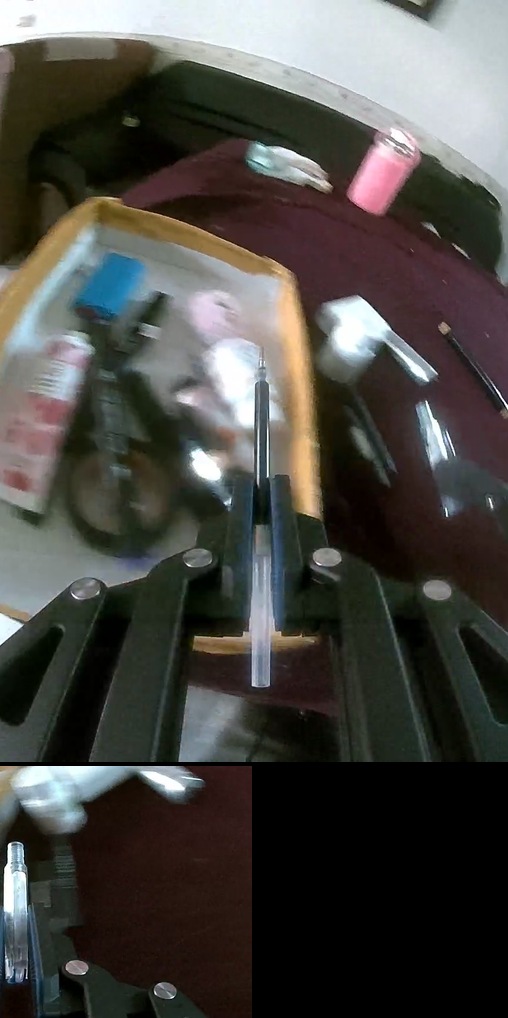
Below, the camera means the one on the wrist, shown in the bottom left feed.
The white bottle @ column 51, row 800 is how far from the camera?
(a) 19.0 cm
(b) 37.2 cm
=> a
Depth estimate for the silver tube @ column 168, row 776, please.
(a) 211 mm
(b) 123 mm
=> a
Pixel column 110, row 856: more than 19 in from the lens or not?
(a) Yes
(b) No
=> b
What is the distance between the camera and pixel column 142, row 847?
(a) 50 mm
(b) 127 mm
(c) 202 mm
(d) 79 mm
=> c
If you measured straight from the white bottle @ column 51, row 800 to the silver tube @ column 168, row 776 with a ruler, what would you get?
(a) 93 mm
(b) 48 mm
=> a
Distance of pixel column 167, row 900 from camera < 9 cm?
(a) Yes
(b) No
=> b
